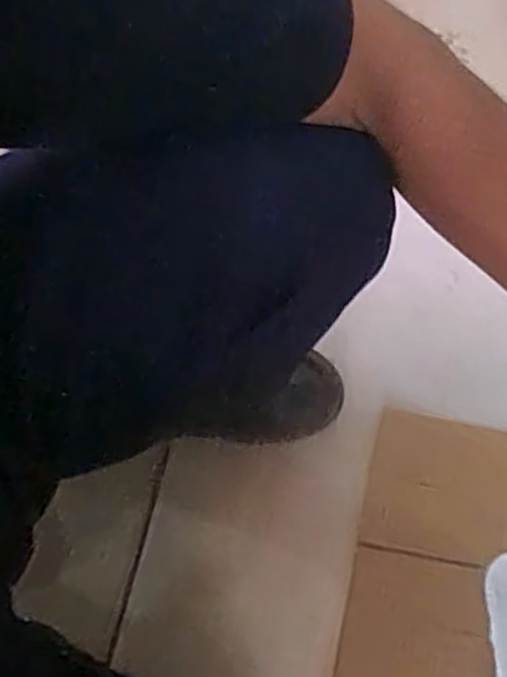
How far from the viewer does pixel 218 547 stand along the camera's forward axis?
680 millimetres

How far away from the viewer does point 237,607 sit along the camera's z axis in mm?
670

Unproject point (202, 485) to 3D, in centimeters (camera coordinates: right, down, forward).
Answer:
(-4.0, 12.7, 69.0)

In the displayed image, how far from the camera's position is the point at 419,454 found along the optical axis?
0.666m

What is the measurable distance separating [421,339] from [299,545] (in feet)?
0.739

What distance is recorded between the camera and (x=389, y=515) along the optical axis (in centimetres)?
66.2

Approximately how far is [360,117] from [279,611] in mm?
496

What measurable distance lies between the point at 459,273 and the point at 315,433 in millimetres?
205

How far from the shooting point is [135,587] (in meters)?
0.672

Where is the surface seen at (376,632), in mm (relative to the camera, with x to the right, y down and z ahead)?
(109, 248, 648)

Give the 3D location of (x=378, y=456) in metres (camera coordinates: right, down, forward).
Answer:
(0.116, 0.106, 0.675)

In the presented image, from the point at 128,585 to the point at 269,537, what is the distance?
12.1cm

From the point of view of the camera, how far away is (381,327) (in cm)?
74.1

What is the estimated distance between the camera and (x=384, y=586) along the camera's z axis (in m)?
0.652

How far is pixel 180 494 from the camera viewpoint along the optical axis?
2.257ft

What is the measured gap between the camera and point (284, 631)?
2.176 feet

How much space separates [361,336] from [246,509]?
20.2cm
